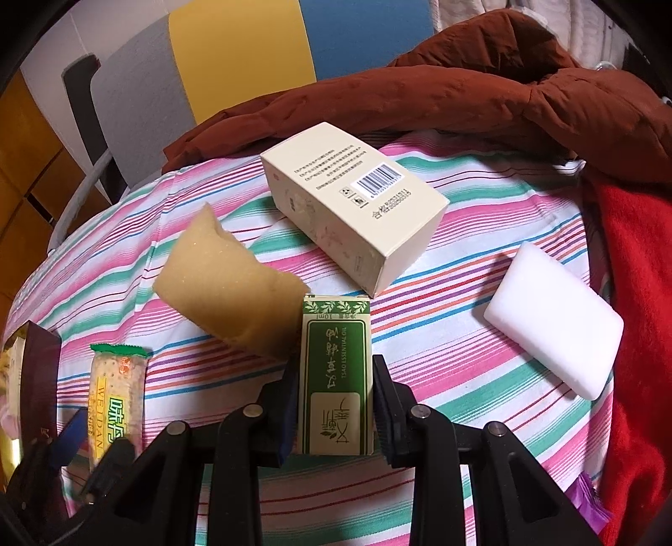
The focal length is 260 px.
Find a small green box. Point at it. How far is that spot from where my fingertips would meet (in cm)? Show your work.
Where the fingertips would meet: pixel (337, 365), depth ≈ 12.9 cm
Small green box: pixel (336, 378), depth ≈ 10.0 cm
Ahead = object depth - fingertip depth = 10.0 - 12.9 = -2.9 cm
Right of the fingertips ≈ -0.1 cm
Down from the fingertips ≈ -0.3 cm
Total distance = √(ahead² + right² + down²) = √((-2.9)² + (-0.1)² + (-0.3)²) = 2.9 cm
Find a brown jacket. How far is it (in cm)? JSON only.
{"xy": [462, 100], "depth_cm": 13.4}
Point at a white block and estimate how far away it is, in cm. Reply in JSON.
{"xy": [554, 331], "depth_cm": 10.2}
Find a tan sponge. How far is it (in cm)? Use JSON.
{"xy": [235, 286], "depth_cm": 10.3}
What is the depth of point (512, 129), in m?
0.141
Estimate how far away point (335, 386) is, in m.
0.099
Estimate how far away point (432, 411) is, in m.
0.075
